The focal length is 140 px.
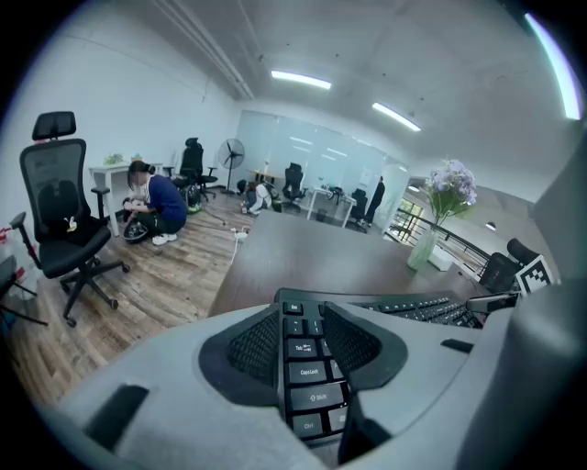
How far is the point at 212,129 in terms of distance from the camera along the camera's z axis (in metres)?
2.490

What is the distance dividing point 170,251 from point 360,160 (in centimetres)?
451.8

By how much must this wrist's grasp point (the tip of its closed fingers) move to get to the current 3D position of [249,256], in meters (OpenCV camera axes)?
(-0.088, -0.018, 0.111)

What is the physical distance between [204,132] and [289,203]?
8.992ft

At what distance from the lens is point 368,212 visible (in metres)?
3.875

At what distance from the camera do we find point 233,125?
10.010 ft

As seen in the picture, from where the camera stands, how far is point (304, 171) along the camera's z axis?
11.881ft

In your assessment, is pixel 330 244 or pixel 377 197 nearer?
pixel 330 244

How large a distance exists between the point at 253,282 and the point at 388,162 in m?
4.992

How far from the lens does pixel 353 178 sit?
144.89 inches

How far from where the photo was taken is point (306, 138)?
328.9cm

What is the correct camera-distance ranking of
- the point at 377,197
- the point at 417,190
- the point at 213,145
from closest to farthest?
the point at 213,145 < the point at 377,197 < the point at 417,190

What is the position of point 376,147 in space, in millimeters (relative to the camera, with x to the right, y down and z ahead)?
(2255, -2557, 3317)

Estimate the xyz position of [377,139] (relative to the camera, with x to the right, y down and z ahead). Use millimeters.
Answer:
(2278, -2792, 3222)

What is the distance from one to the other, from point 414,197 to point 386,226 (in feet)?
9.457

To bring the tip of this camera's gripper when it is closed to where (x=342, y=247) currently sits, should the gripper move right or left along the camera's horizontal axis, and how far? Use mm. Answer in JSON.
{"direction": "right", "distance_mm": 104}

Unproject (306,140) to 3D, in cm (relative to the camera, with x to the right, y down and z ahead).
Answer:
(22.2, -255.2, 331.8)

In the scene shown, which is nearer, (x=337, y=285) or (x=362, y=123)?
(x=337, y=285)

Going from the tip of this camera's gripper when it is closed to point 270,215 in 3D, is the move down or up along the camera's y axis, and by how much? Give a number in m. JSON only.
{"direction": "up", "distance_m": 0.115}

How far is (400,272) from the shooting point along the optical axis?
11.92 inches

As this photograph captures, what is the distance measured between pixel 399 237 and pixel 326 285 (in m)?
4.975

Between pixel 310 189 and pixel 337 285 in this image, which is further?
pixel 310 189

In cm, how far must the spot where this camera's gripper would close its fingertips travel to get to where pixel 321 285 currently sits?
9.9

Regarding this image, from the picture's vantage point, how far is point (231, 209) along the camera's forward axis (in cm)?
245.2

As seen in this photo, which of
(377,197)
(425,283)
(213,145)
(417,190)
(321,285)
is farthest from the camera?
(417,190)

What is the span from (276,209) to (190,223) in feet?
5.251

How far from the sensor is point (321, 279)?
0.215 metres
